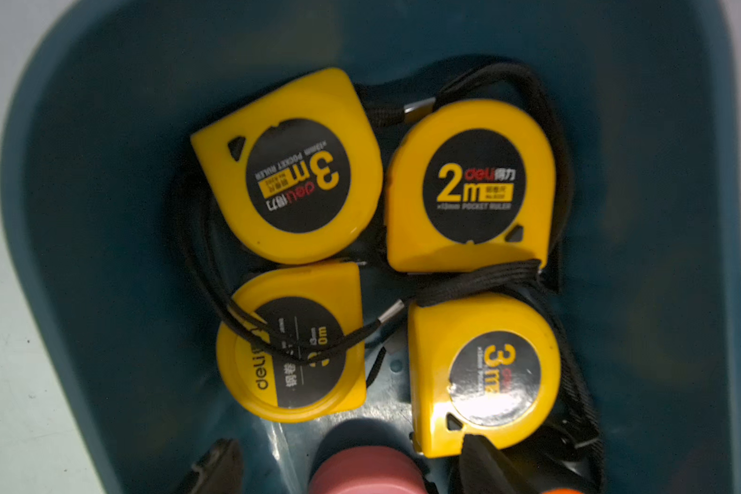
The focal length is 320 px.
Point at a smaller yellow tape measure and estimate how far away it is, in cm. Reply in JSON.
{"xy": [484, 352], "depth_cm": 10.9}
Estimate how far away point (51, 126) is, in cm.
6.8
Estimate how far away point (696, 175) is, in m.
0.08
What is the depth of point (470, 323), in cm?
10.8
